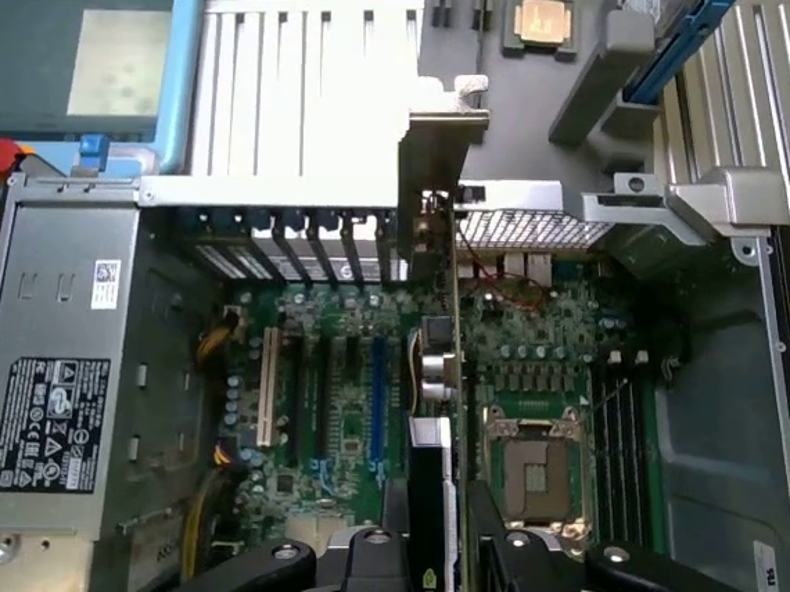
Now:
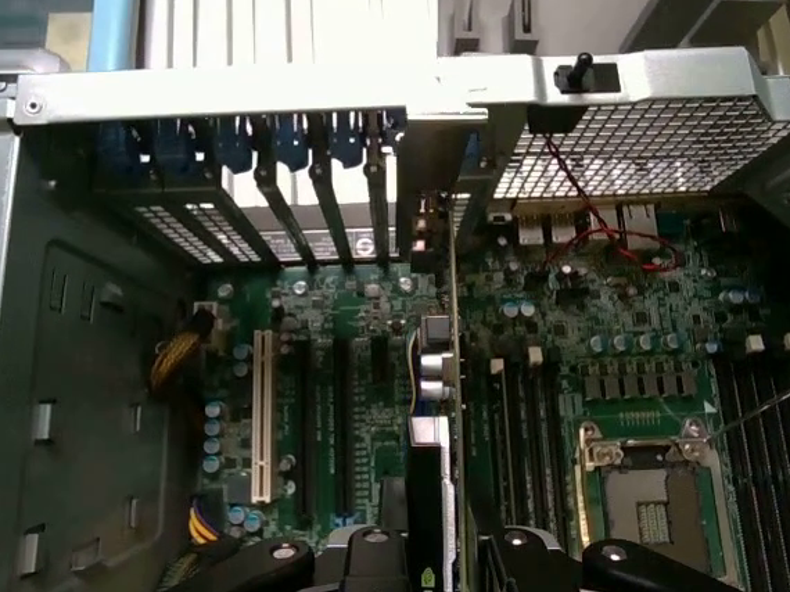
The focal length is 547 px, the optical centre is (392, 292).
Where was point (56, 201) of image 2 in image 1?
[152, 245]
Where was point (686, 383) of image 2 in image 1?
[568, 382]
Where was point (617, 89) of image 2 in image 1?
[484, 202]
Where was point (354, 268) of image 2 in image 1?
[338, 287]
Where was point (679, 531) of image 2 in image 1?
[553, 484]
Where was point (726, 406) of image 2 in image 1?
[596, 400]
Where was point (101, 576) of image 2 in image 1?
[164, 474]
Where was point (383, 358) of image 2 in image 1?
[354, 352]
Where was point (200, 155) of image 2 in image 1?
[238, 218]
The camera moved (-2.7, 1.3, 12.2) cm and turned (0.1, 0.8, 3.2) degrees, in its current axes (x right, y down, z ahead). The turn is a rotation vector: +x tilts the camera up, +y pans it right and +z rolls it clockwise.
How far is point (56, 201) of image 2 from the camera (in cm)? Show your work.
In image 1: (152, 245)
Lens distortion: small
With the camera's turn undone = (152, 245) rotated by (-0.1, -0.8, -3.2) degrees = (141, 259)
Shift in x = 141 - 56 = 85 px
Pixels from centre = 141 - 392 = -251 px
Depth = (focal length × move right - pixels from centre × move ahead) / shift = (547 × (-2.7) - (-251) × 12.2) / 85 = (-1476.9 - (-3062.2)) / 85 = 1585.3 / 85 = 18.7 cm
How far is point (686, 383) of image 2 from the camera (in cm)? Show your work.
In image 1: (568, 382)
Lens distortion: small
With the camera's turn undone = (568, 382) rotated by (-0.1, -0.8, -3.2) degrees = (564, 373)
Shift in x = 564 - 686 = -122 px
Pixels from centre = 564 - 392 = 172 px
Depth = (focal length × move right - pixels from centre × move ahead) / shift = (547 × (-2.7) - 172 × 12.2) / (-122) = (-1476.9 - 2098.4) / (-122) = -3575.3 / (-122) = 29.3 cm
